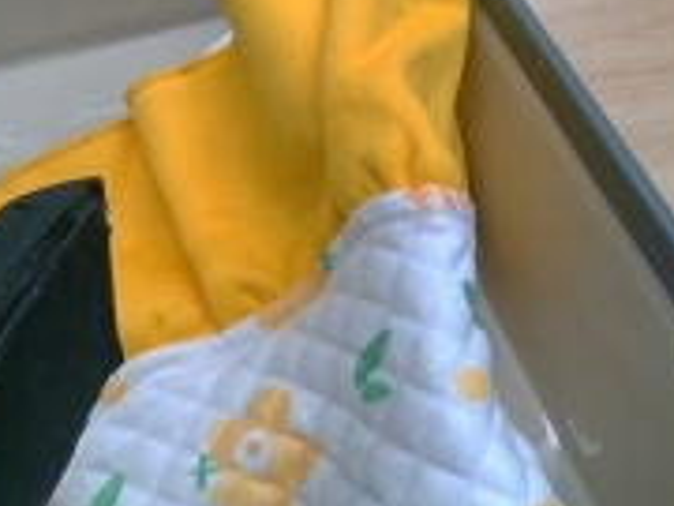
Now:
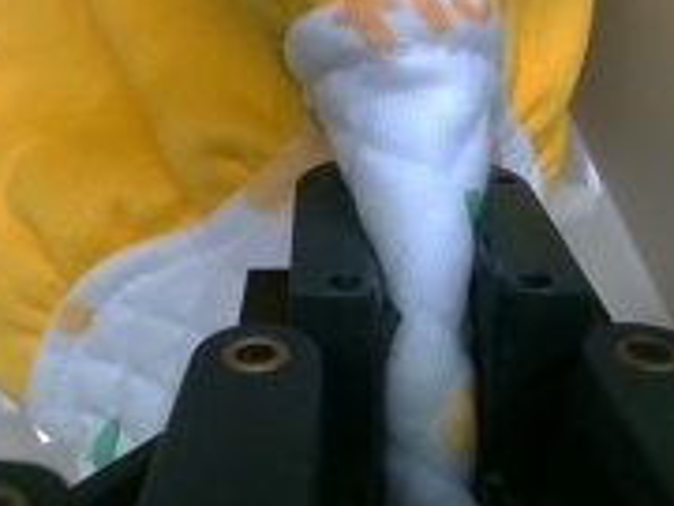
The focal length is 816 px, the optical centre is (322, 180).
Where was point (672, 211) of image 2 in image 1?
[553, 357]
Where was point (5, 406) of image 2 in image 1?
out of view
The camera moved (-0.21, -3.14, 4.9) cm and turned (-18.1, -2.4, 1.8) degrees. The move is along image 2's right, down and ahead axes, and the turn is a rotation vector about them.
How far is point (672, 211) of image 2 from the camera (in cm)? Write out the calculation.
Match in image 1: (553, 357)
Lens distortion: small
Corrected for the turn = (553, 357) rotated by (18.1, 2.4, -1.8) degrees = (588, 89)
Parallax in y = 89 − 211 = -122 px
Pixels from centre = 89 − 180 = -91 px
Depth = (focal length × move down − pixels from centre × move ahead) ÷ parallax = (816 × (-3.14) − (-91) × 4.9) ÷ (-122) = (-2562.24 − (-445.9)) ÷ (-122) = -2116.34 ÷ (-122) = 17.3 cm
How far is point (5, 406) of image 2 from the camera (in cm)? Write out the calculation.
Match in image 1: out of view, so can't triangulate
Depth by eye ≈ 18.3 cm
